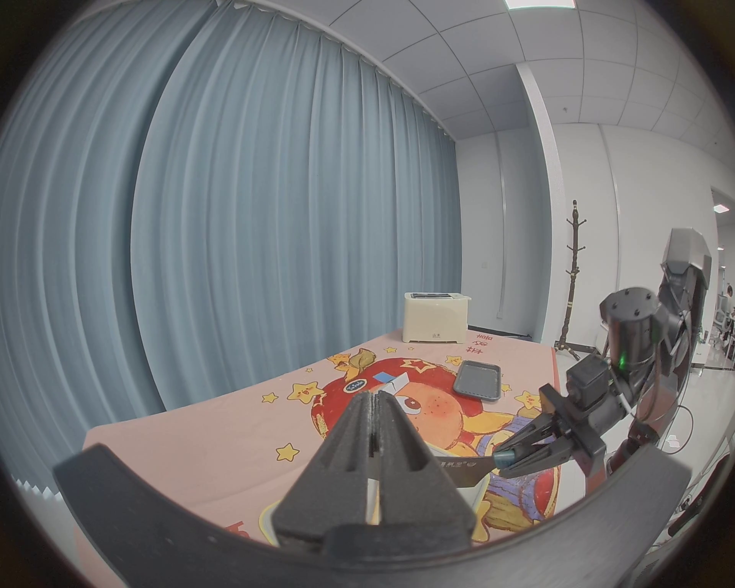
- farther from lens, the dark rectangular plate located at 476,379 or the cream toaster located at 435,316: The cream toaster.
- farther from lens, the surface at 481,187 or the surface at 511,392: The surface at 481,187.
- farther from lens, the surface at 260,318 or the surface at 442,178: The surface at 442,178.
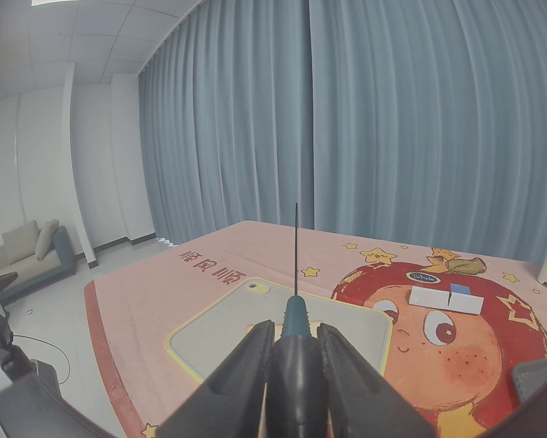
- farther from lens, the surface at 145,186 or the surface at 358,365: The surface at 145,186.
- farther from lens, the surface at 292,124 or the surface at 429,294: The surface at 292,124.
- farther from lens, the surface at 467,171 or the surface at 171,219: The surface at 171,219.
